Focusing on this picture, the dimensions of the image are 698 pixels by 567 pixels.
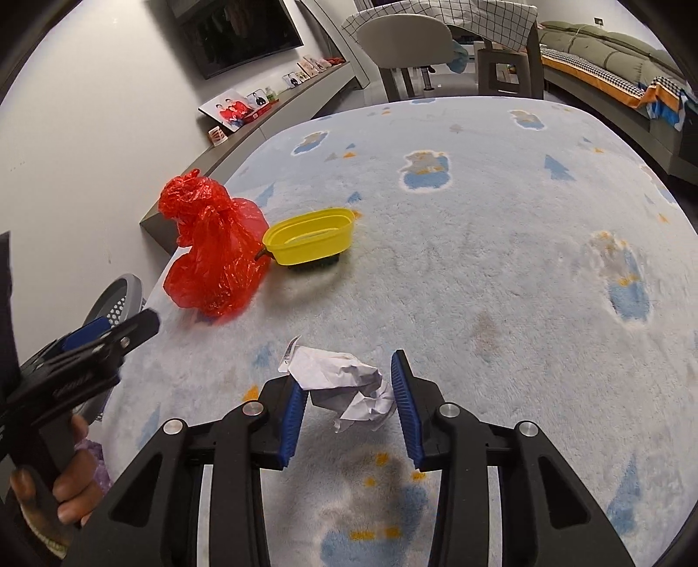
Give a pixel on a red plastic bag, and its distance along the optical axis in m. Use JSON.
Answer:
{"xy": [213, 245], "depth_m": 0.200}

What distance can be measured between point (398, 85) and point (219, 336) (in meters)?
3.186

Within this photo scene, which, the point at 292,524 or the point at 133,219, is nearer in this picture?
the point at 292,524

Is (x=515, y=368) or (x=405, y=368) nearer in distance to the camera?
(x=405, y=368)

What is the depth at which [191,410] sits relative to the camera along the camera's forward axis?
17.1 cm

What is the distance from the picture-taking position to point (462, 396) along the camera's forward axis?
12.6 centimetres

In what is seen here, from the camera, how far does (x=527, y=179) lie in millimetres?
200

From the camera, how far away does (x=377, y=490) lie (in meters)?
0.111

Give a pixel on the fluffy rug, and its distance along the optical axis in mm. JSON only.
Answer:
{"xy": [479, 270], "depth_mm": 165}

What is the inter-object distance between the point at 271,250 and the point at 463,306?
0.453 feet

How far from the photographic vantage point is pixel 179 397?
18.1 centimetres

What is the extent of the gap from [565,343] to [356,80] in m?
3.286

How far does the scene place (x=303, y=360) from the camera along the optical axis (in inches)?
3.89

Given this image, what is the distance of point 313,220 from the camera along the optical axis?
0.206m

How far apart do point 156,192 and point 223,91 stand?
74.9cm

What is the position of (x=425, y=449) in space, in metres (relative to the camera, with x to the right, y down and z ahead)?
(0.021, 0.042, 0.063)

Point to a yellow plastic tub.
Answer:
[313, 236]

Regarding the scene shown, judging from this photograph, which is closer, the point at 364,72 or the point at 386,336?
the point at 386,336

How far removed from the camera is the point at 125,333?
0.116 metres

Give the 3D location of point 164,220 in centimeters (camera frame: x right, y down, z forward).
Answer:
(-63.5, -26.5, 72.7)

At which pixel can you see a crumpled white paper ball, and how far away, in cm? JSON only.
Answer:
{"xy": [344, 384], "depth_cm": 9.9}
